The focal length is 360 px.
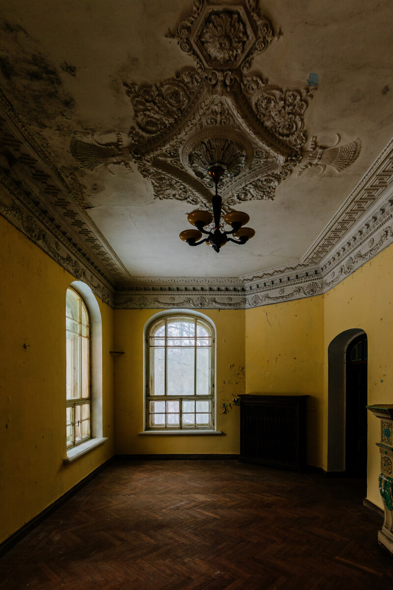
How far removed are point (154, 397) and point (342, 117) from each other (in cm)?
660

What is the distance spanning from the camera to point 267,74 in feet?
7.93

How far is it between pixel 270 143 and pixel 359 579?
3855 millimetres

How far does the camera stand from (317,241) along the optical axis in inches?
213

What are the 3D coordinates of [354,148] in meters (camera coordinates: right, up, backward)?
(1.39, 1.28, -3.15)

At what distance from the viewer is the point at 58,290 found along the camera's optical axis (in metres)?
4.78

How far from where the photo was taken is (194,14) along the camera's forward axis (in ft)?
6.65

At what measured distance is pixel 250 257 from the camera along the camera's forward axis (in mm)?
6316

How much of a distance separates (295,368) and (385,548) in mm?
3475

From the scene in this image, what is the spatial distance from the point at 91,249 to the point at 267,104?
3.82 meters

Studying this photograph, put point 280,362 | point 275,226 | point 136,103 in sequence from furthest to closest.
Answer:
1. point 280,362
2. point 275,226
3. point 136,103

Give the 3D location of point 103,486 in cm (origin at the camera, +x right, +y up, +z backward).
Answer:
(-146, -302, -566)

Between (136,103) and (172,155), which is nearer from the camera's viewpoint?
(136,103)

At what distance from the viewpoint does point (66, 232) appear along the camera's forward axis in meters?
4.86

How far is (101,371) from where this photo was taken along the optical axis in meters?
6.73

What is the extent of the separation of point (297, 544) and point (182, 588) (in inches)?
54.6

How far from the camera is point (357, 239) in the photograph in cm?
497

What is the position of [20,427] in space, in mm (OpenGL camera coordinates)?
(-1777, -1341, -3621)

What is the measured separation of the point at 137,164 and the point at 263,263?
374cm

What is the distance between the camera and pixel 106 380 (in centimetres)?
712

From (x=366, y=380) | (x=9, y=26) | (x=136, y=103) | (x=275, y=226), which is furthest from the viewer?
(x=366, y=380)

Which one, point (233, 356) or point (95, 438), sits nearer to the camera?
point (95, 438)

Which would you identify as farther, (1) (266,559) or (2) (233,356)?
(2) (233,356)
